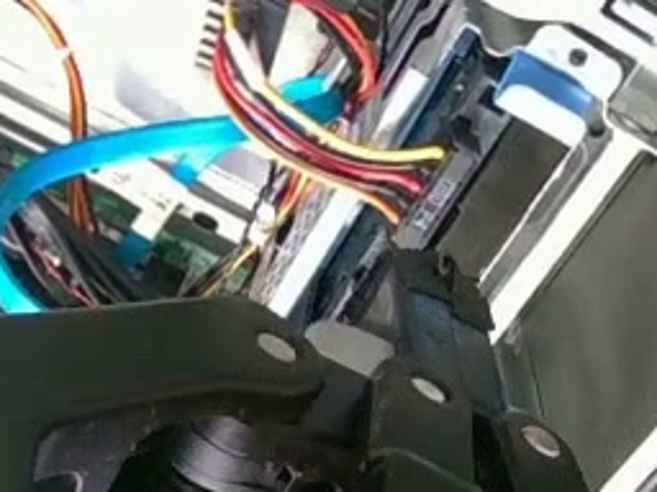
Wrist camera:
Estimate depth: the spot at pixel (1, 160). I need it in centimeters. 29.8 centimeters
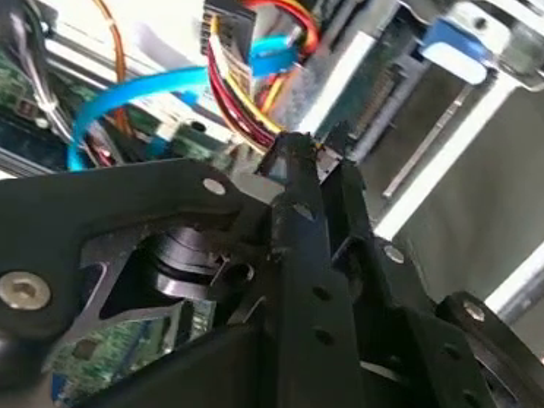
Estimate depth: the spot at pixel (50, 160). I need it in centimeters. 30.5 centimeters
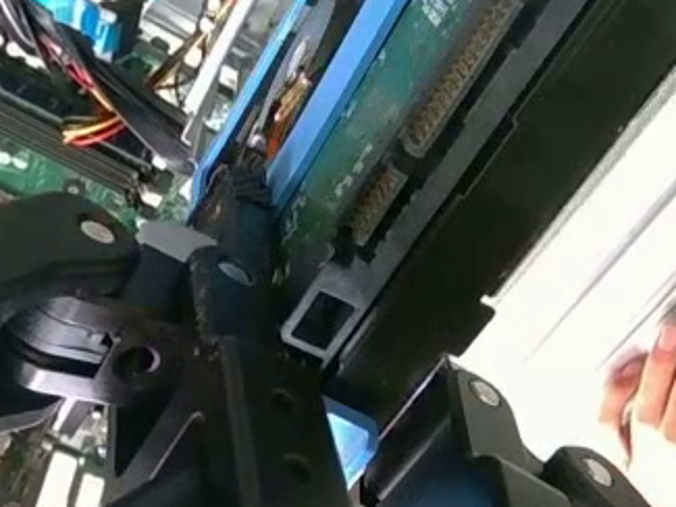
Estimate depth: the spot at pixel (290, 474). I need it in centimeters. 7.9 centimeters
